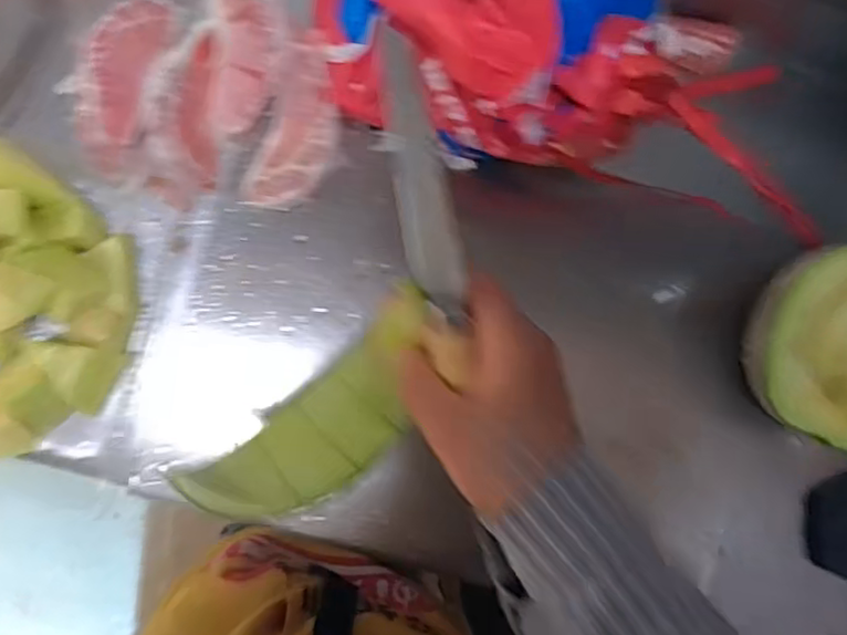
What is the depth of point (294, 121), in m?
0.450
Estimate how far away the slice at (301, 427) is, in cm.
32.7
